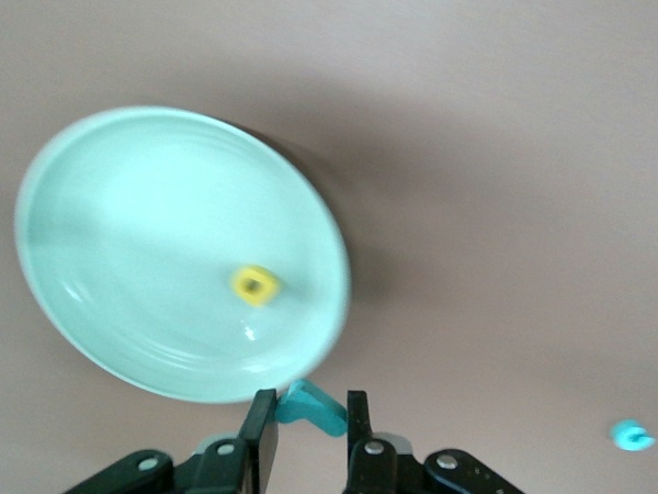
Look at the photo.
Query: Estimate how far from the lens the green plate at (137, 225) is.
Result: The camera is 27.0cm from the green plate at (137, 225).
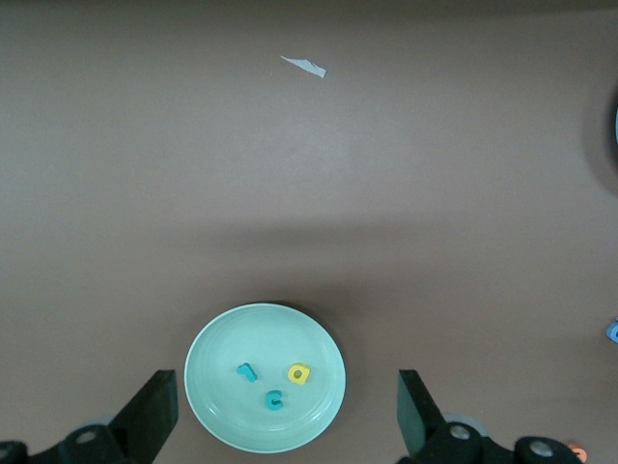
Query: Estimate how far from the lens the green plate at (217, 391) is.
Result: The camera is 47.9cm from the green plate at (217, 391).
